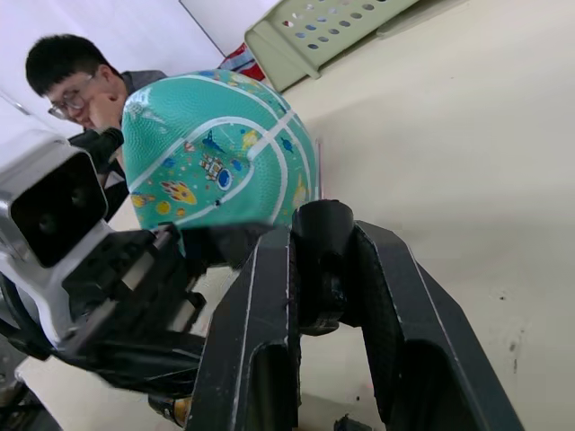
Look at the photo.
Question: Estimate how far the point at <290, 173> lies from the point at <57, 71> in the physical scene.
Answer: 0.897 m

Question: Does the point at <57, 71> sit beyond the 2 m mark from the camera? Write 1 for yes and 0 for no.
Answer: 0

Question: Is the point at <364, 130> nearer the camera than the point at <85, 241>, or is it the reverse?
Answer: the point at <85, 241>

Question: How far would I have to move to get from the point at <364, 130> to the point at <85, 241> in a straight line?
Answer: 0.277 m

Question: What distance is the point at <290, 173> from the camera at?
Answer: 0.257 m

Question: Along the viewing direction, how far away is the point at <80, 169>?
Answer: 0.152 m

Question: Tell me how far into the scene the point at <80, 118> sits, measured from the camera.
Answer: 0.932 m

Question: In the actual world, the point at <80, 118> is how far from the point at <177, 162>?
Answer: 0.792 m

